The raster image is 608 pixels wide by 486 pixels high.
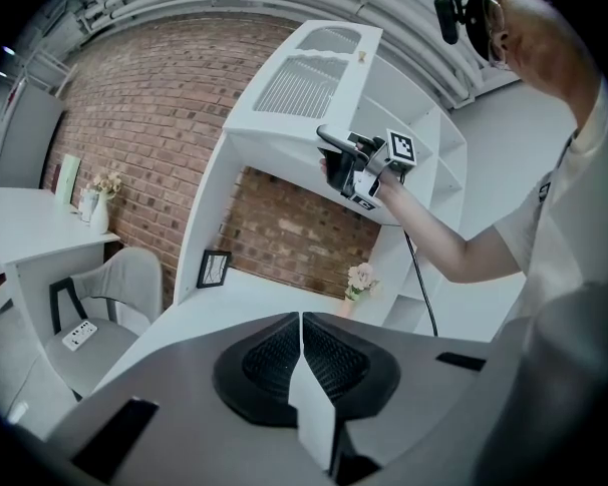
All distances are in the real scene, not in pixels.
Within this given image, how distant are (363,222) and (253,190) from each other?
22.44 inches

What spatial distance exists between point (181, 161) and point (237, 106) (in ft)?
1.529

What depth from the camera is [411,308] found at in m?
0.648

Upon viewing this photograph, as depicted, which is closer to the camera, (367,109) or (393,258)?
(367,109)

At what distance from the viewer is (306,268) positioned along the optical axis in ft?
2.427

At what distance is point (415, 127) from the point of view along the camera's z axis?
0.555 m

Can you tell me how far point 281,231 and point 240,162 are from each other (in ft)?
1.109

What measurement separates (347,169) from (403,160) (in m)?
0.110

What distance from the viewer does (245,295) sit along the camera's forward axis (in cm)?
60.1

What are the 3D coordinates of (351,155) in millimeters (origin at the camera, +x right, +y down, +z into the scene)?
(91, -166, 257)

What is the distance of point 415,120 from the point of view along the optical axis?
21.82 inches

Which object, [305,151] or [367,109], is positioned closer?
[305,151]

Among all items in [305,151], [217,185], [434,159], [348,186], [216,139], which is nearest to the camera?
[348,186]

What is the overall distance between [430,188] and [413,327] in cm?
64.0

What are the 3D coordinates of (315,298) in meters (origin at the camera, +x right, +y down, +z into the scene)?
(0.054, 0.257, 0.681)

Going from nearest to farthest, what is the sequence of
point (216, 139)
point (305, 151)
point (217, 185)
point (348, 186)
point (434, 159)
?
point (348, 186)
point (305, 151)
point (217, 185)
point (434, 159)
point (216, 139)

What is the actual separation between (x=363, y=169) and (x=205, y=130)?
0.739 m

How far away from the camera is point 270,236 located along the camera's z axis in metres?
0.677

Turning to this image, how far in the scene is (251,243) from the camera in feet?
2.176

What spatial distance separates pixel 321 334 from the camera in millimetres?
86

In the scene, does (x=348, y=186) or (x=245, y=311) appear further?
(x=245, y=311)

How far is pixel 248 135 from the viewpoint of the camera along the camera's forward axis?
0.304 m

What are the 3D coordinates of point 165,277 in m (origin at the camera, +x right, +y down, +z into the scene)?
(-0.695, 0.177, 0.591)
